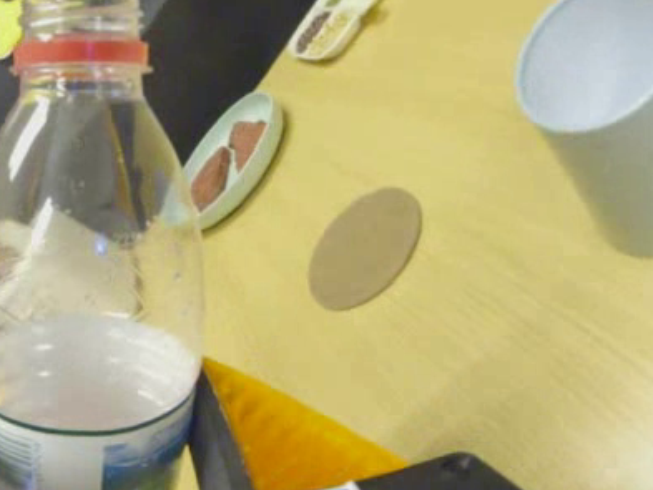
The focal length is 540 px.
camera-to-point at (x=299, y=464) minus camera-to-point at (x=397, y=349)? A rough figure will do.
-9 in
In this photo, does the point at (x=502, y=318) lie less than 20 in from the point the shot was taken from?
yes
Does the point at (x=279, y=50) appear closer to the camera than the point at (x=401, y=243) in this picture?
no
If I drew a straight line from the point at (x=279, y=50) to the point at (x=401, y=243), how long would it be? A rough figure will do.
22 in
